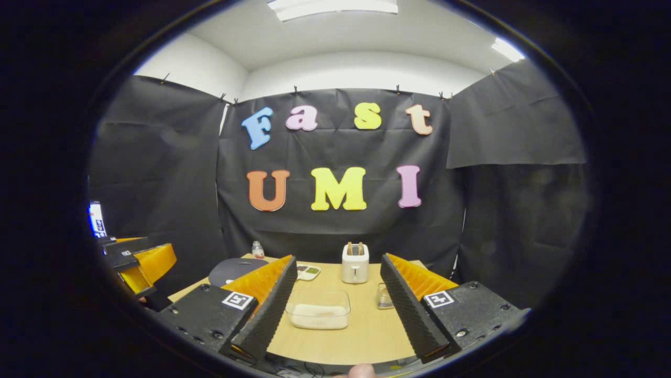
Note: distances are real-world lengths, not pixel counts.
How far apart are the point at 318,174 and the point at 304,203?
0.799ft

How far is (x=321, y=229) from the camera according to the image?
1.07m

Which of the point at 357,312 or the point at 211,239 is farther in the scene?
the point at 211,239

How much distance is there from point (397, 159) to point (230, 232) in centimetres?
135.6

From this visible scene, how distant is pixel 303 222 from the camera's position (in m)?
1.08

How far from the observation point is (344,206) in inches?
42.95

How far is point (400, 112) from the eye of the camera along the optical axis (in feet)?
3.73

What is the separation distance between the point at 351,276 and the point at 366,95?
141.3cm

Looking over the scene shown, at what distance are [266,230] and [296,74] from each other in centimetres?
164.9

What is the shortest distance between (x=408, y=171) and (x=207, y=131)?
157.1 centimetres

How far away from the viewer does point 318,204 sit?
1098 millimetres

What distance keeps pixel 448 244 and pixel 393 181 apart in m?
0.70

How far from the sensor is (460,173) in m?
1.04

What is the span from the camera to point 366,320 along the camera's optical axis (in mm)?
419

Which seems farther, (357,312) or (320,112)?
(320,112)

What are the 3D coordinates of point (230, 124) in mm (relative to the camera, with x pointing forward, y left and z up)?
(1077, 865, 638)

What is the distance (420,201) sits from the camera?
1.06 m

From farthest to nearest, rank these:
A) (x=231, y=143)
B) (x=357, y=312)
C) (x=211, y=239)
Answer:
(x=231, y=143) > (x=211, y=239) > (x=357, y=312)

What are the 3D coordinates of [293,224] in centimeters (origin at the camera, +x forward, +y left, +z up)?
(108.1, 28.0, -23.2)

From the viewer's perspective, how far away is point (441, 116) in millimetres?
1103

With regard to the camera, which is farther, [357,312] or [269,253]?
[269,253]

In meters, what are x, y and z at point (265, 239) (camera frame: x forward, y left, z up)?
(1.078, 0.496, -0.363)

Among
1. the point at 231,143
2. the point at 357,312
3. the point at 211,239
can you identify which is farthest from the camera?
the point at 231,143
